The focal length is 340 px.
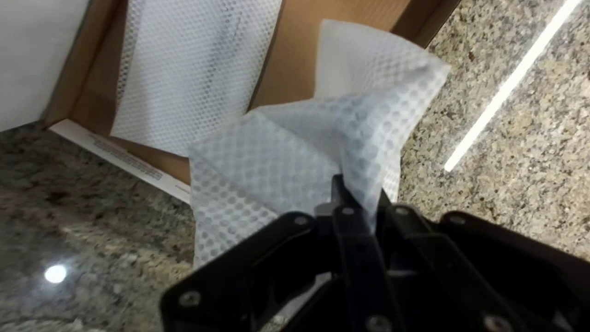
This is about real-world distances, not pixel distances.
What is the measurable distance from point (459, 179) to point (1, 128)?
1.850ft

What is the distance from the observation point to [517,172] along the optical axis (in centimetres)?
49.7

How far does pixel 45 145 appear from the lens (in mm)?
420

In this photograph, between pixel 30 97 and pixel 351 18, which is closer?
pixel 30 97

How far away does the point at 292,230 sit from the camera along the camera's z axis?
4.50 inches

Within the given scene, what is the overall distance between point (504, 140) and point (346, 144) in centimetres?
43.1

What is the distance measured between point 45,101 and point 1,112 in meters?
0.064

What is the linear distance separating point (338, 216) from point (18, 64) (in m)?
0.335

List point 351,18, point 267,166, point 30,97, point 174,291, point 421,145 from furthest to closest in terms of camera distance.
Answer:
point 421,145 → point 351,18 → point 30,97 → point 267,166 → point 174,291

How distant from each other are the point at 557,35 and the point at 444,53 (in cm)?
14.5

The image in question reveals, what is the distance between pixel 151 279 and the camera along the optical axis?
1.283 feet

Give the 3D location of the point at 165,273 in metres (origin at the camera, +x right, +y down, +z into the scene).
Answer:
(-0.152, 0.123, 0.390)

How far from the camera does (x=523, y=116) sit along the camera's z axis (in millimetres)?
467

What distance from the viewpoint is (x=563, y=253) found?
103 millimetres

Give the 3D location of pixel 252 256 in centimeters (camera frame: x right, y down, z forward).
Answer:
(-1.3, 2.7, 10.1)

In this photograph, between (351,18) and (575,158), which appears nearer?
(351,18)

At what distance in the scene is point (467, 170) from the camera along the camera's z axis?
49.2 centimetres

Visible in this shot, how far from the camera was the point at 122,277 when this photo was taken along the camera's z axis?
1.272 feet

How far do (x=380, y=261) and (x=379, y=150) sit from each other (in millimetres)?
60

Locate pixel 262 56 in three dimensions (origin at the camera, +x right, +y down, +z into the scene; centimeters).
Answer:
(-4.1, -13.2, 40.3)

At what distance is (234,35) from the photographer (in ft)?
1.259

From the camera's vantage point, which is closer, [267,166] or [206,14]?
[267,166]

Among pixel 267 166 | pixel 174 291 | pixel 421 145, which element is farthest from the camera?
pixel 421 145
